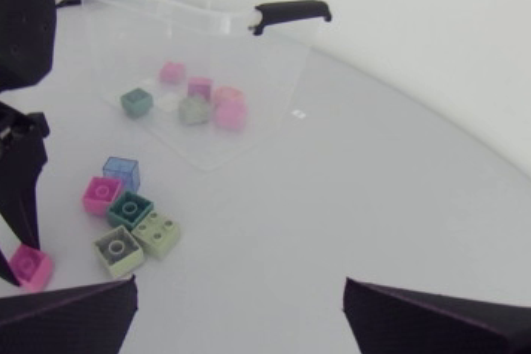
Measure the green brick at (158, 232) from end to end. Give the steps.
Real size ≈ 3.5 cm
Opposite edges: (143, 248), (172, 219)
Size in pixels = √((172 - 143)² + (248 - 219)²) = 41 px
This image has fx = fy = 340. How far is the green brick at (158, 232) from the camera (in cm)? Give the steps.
Distance from the camera = focal length × real size / size in pixels = 340 × 3.5 / 41 = 29.0 cm
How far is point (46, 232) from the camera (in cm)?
28.1
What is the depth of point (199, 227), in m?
0.311
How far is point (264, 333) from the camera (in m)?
0.247
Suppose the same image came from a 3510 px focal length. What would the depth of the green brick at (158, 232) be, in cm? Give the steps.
Distance from the camera = focal length × real size / size in pixels = 3510 × 3.5 / 41 = 299.6 cm
